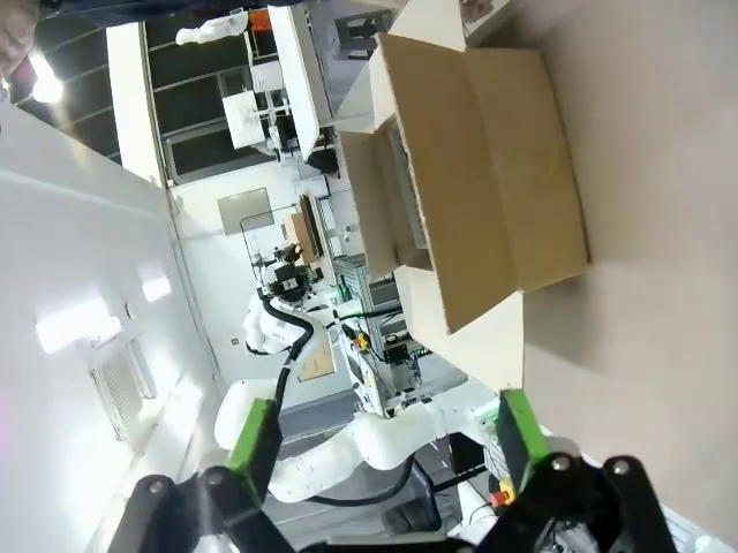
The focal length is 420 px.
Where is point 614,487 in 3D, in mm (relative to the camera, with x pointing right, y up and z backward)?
(59, -47, -79)

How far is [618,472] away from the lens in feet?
0.277

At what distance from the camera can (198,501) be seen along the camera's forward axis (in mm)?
91

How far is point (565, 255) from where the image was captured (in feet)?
1.352

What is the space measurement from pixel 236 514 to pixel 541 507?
0.223 ft

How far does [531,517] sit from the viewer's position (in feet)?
0.246

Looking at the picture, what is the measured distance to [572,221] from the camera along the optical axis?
1.344ft

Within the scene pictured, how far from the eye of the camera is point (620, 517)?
7.1 centimetres

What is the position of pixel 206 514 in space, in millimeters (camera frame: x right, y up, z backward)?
(-38, -56, -89)

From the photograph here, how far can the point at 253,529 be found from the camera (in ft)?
0.254

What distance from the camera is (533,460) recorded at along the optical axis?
0.100 m

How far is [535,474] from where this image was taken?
0.094 m

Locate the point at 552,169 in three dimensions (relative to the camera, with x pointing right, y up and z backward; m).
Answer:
(0.199, 0.125, -0.398)
